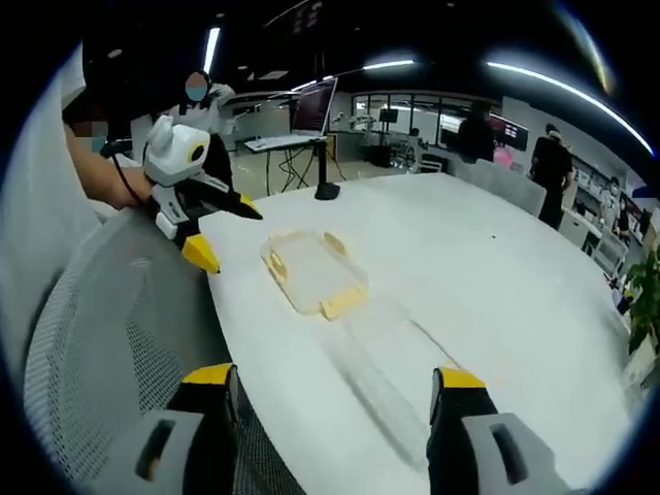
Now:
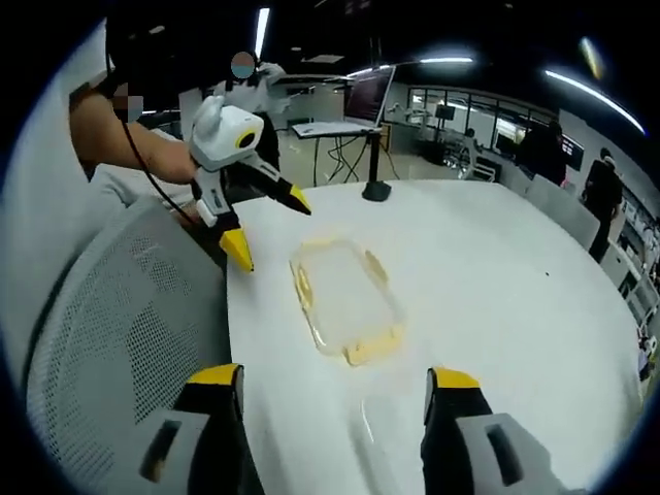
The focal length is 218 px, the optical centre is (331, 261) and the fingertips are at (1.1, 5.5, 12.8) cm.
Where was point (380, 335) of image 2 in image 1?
[348, 292]
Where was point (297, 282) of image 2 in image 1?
[270, 264]
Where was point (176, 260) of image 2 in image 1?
[154, 268]
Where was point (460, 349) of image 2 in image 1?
[422, 296]
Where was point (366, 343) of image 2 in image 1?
[337, 300]
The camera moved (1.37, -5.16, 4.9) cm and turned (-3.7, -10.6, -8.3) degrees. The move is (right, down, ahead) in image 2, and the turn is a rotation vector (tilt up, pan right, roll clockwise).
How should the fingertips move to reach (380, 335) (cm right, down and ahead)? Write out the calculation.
Match in image 1: (348, 292)
Lens distortion: too large to triangulate
Depth ~ 22.2 cm
Right of the camera ~ 5.3 cm
Down from the camera ~ 8.0 cm
Offset = (right, down, depth) - fingertips = (5.3, 8.0, 22.2) - (1.1, 5.5, 12.8) = (4.2, 2.5, 9.4) cm
Between the fingers? no
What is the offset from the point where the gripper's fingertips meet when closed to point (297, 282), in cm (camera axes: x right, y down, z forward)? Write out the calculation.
Match in image 1: (270, 264)
Lens distortion: small
Corrected for the turn = (270, 264) rotated by (3.7, 10.6, 8.3) degrees = (313, 244)
Parallax in y = 244 - 282 = -38 px
Pixels from centre = 244 - 261 = -17 px
Depth = (focal length * move down - pixels from centre * move ahead) / parallax = (218 * (-5.16) - (-17) * 4.9) / (-38) = (-1124.88 - (-83.3)) / (-38) = -1041.58 / (-38) = 27.4 cm
Right of the camera = (x - centre x) * depth / focal length = (297 - 331) * 27.4 / 218 = -4.3 cm
Down from the camera = (y - centre y) * depth / focal length = (282 - 261) * 27.4 / 218 = 2.6 cm
Offset = (right, down, depth) - fingertips = (-4.3, 2.6, 27.4) - (1.1, 5.5, 12.8) = (-5.4, -2.9, 14.6) cm
Between the fingers? no
